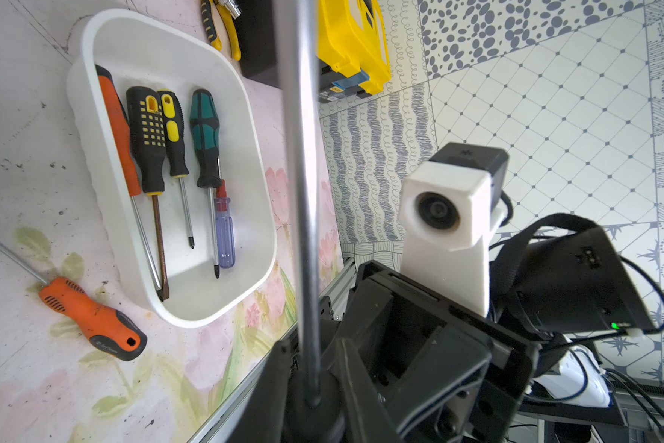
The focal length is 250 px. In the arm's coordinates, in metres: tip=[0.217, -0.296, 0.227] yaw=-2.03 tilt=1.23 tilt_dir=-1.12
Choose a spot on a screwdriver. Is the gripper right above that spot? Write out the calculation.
Screwdriver: at (115, 335)
Where the gripper would land: (72, 335)
Error right in the image ≈ 0.018 m
Error up in the image ≈ 0.000 m
Image right, in the arm's axes = (cos(yaw), sin(yaw)) = (cos(-2.03), sin(-2.03)) = (-0.443, -0.896)
Image up, in the arm's axes = (-sin(yaw), cos(yaw)) = (0.896, -0.443)
Move = error right × image right + error up × image up = 0.018 × (-0.443, -0.896) + 0.000 × (0.896, -0.443) = (-0.008, -0.016) m
Goal = tip + move = (0.217, -0.296) + (-0.008, -0.016) = (0.209, -0.312) m
Distance to move = √((-0.008)² + (-0.016)²) = 0.018 m
Lined up (within 0.02 m)? 0.018 < 0.02, so yes
